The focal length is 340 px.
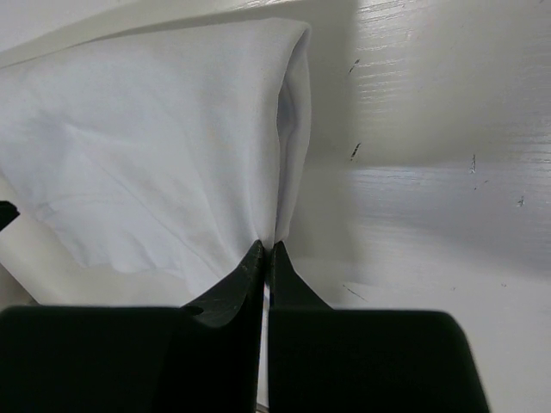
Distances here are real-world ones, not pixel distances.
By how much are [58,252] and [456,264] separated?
45.8 centimetres

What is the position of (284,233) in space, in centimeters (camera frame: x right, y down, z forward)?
(0.1, 1.2, 14.3)

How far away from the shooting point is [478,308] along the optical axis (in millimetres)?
169

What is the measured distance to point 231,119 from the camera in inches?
5.43

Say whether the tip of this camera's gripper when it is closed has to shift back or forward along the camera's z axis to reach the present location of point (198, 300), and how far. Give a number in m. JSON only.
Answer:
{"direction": "back", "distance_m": 0.065}

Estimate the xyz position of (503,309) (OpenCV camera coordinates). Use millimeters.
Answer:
(107, 51, 162)

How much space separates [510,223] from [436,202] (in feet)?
0.09

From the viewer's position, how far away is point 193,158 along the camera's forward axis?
6.68 inches

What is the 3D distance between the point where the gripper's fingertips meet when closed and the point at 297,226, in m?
0.05

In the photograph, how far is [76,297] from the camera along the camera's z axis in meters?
0.53

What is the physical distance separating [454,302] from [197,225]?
148 millimetres

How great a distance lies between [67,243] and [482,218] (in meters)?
0.37

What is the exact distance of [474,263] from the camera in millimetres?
155

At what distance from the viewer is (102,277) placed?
40.0cm

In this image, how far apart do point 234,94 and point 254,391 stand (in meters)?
0.10

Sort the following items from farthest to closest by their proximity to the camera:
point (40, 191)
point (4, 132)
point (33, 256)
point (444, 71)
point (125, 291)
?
1. point (33, 256)
2. point (125, 291)
3. point (40, 191)
4. point (4, 132)
5. point (444, 71)

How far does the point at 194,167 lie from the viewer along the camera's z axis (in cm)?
17.5

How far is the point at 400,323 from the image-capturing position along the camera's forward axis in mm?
33

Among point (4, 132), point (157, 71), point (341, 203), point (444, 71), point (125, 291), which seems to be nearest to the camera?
point (444, 71)

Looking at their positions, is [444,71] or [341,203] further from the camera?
[341,203]

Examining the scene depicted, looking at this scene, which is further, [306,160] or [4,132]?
[4,132]

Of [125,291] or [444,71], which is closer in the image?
[444,71]

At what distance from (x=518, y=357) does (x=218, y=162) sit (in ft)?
0.60

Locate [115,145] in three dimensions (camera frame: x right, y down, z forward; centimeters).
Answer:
(-10.1, -3.5, 20.3)

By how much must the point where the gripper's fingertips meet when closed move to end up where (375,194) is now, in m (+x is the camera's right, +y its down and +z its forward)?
(0.049, -0.024, 0.009)

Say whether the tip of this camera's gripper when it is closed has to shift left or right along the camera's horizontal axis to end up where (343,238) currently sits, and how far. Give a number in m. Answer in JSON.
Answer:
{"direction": "right", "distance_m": 0.038}

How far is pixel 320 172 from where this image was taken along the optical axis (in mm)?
166
